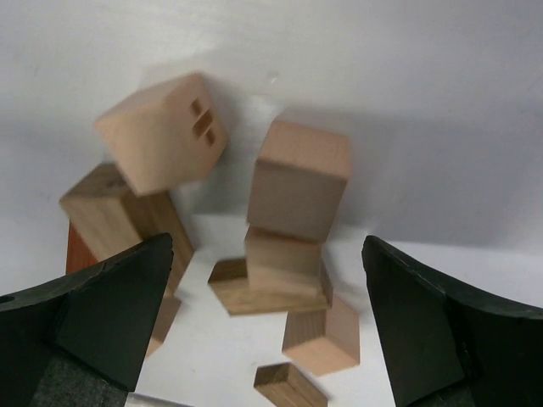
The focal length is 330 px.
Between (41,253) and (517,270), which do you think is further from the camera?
(41,253)

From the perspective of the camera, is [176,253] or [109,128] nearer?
[109,128]

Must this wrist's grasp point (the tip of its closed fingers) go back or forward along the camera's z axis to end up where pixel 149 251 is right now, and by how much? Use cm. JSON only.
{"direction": "back", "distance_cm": 2.3}

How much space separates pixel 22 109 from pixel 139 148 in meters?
0.08

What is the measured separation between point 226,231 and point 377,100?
0.09m

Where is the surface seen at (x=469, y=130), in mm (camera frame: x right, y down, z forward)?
(68, -25, 117)

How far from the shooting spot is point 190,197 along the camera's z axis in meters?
0.16

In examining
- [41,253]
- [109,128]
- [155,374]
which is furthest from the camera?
[155,374]

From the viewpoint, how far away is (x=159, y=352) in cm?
25.8

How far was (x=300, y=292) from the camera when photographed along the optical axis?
0.458ft

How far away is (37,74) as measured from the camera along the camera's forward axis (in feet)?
0.43

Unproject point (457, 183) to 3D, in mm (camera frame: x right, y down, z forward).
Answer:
(71, -7, 131)

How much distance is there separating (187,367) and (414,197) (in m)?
0.23

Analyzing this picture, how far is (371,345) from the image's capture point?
20.7 centimetres

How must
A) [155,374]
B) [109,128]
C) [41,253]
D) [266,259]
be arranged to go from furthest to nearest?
[155,374] → [41,253] → [266,259] → [109,128]

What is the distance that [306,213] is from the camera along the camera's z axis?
0.11 meters

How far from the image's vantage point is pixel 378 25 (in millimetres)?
103

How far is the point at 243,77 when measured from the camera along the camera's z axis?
119mm

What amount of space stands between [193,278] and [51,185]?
8.9cm

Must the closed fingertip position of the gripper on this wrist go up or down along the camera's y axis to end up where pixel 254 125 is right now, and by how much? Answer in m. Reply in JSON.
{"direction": "up", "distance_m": 0.048}

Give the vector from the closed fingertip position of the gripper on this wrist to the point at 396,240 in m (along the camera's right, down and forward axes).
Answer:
(0.060, -0.001, 0.004)

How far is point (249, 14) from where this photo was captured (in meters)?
0.11

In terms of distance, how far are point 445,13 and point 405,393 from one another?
114mm

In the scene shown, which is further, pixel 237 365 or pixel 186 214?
pixel 237 365

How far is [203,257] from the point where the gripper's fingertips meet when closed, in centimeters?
5.0

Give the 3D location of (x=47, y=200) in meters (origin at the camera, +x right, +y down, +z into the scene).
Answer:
(-0.122, -0.001, 0.174)

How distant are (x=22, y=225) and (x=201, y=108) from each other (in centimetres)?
14.8
